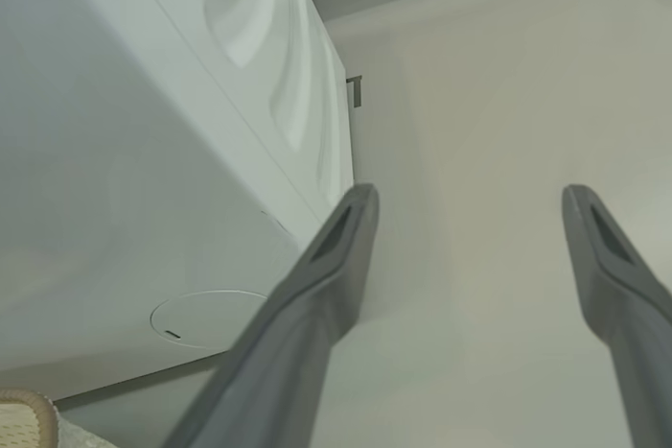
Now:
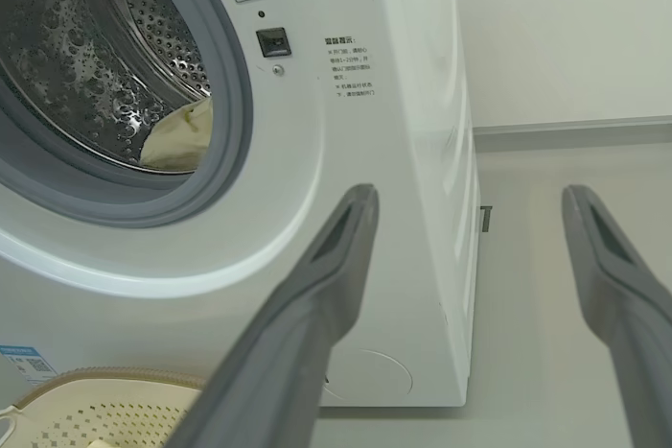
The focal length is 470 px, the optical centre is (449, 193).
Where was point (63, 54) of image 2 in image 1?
out of view
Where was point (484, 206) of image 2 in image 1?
[352, 78]
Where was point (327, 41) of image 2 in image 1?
out of view
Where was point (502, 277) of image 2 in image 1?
[385, 155]
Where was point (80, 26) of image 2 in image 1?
out of view
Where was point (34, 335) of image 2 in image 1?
out of view
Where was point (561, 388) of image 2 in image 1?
[466, 260]
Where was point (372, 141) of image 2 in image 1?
out of view
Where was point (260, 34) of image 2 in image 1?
out of view
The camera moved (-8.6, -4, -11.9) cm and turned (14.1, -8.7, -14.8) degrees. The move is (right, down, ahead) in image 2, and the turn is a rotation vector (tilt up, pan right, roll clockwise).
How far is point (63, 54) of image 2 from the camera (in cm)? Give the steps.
Same point in image 1: out of view, so can't triangulate
Depth by eye: about 59.1 cm
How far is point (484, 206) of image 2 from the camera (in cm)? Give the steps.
Same point in image 1: (352, 78)
Lens distortion: small
Corrected for the turn = (352, 78) rotated by (-14.1, 8.7, 14.8) degrees = (443, 185)
Disparity in x = 443 - 484 = -41 px
Pixels from centre = 443 - 449 = -6 px
Depth = (focal length * move right - pixels from centre * move ahead) / disparity = (470 * (-8.6) - (-6) * (-11.9)) / (-41) = (-4042 - 71.4) / (-41) = -4113.4 / (-41) = 100.3 cm
